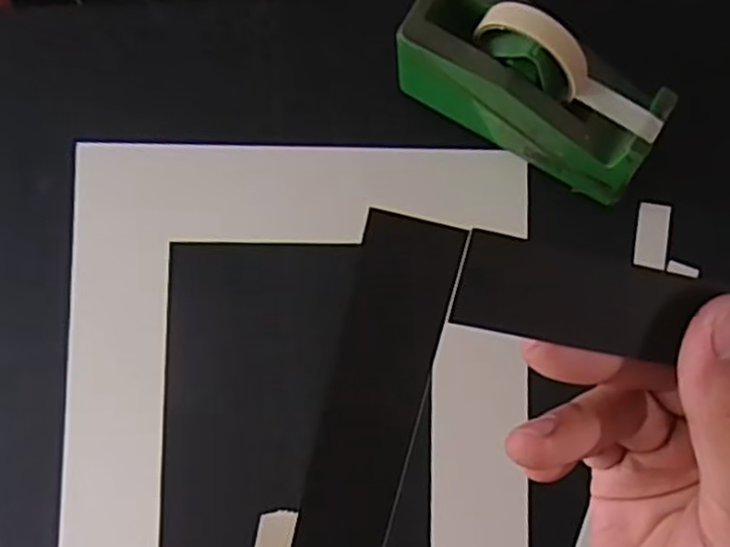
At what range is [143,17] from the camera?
2.110ft

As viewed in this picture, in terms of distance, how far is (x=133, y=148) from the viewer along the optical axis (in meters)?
0.640

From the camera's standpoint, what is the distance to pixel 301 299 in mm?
602

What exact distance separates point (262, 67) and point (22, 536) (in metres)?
0.421

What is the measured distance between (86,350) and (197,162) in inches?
7.03

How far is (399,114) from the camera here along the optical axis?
0.643 metres

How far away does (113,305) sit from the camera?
623mm

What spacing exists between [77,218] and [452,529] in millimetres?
392

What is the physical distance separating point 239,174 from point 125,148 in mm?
91

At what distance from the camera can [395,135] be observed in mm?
645

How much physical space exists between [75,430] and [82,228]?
0.162 m

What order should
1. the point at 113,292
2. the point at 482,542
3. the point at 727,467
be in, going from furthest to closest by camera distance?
1. the point at 113,292
2. the point at 482,542
3. the point at 727,467

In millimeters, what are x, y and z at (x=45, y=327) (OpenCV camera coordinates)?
(-250, 45, 614)

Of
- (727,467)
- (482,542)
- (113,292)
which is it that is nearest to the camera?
(727,467)

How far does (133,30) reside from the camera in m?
0.643

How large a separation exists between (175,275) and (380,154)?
0.204 m

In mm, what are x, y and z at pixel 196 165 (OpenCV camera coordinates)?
(-139, -89, 647)

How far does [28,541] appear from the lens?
587mm

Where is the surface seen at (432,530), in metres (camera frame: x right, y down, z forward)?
(0.053, 0.203, 0.560)

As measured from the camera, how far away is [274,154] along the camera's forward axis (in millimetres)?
652

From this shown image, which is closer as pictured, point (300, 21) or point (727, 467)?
point (727, 467)

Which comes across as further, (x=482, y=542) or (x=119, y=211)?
(x=119, y=211)
